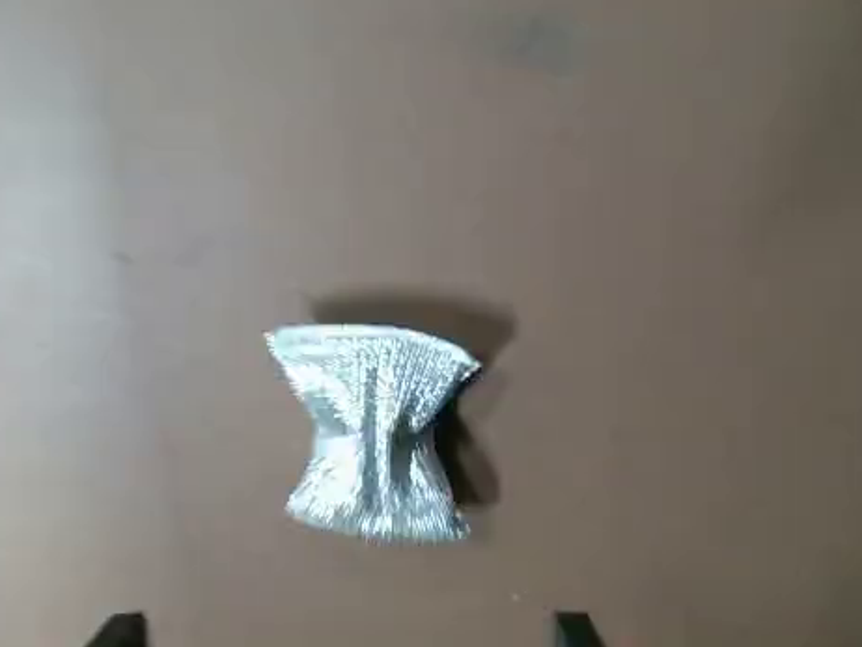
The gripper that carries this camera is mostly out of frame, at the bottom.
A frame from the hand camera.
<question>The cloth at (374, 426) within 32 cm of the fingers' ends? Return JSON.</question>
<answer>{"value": true}</answer>
